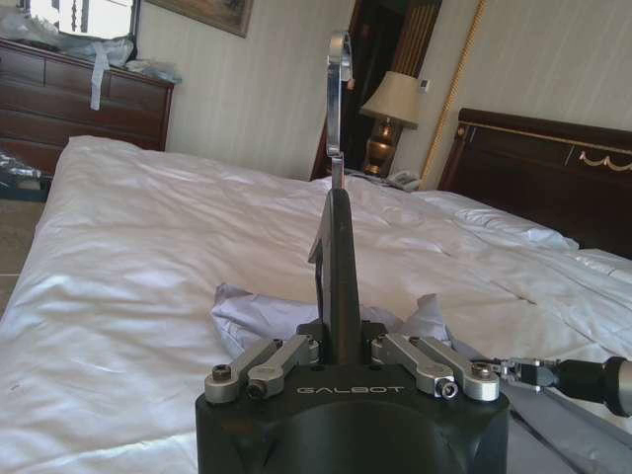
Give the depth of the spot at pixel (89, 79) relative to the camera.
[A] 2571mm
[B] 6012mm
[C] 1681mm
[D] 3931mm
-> [A] 2571mm
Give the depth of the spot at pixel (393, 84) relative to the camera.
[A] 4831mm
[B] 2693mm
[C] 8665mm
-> [B] 2693mm
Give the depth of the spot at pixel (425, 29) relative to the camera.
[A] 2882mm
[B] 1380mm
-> [A] 2882mm
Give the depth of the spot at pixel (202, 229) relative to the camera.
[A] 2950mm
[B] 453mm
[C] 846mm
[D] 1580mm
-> [C] 846mm
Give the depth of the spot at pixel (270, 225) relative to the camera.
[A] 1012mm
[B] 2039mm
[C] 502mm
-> [A] 1012mm
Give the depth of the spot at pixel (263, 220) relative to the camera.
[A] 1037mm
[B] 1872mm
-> [A] 1037mm
